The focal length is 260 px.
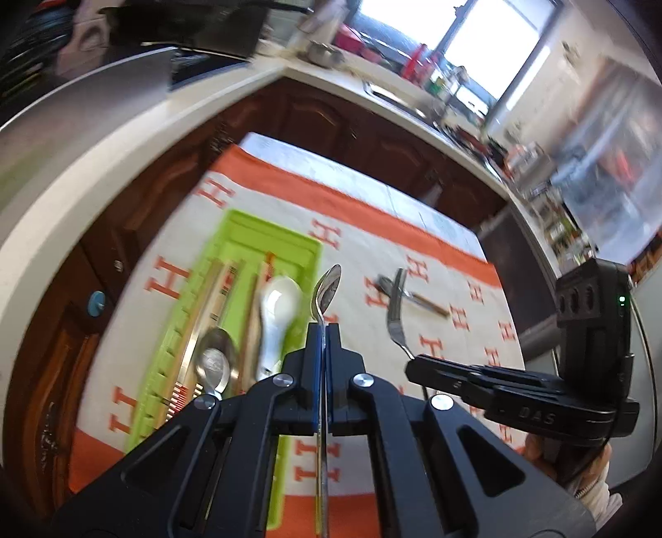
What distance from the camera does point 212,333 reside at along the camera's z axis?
0.203m

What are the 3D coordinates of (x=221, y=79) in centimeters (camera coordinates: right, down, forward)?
(-21.2, -37.2, 39.7)

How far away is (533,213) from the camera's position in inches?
34.49

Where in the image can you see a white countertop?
[109,150]

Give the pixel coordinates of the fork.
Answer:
(394, 306)

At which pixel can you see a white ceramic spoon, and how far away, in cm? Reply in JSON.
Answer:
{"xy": [281, 298], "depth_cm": 25.8}

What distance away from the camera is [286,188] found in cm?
40.3

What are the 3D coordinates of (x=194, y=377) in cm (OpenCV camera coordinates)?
(-11.5, 10.4, 18.7)

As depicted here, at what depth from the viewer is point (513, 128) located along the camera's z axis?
1091 millimetres

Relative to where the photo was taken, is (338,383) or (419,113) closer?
(338,383)

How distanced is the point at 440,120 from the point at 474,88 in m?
0.417

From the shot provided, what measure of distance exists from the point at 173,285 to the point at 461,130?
1263 mm

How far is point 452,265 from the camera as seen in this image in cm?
48.1

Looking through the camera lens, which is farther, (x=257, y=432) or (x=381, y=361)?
(x=381, y=361)

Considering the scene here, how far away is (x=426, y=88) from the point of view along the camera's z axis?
3.652 ft

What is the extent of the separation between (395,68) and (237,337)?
1.499 m

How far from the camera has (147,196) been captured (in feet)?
1.002

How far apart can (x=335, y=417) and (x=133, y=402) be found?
20.1 cm

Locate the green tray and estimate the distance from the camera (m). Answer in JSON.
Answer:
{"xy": [244, 226], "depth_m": 0.283}

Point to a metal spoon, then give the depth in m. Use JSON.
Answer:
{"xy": [213, 360], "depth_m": 0.194}

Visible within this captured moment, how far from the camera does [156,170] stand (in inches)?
11.61

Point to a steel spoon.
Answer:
[327, 286]

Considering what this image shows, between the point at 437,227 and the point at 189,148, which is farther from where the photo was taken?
the point at 437,227
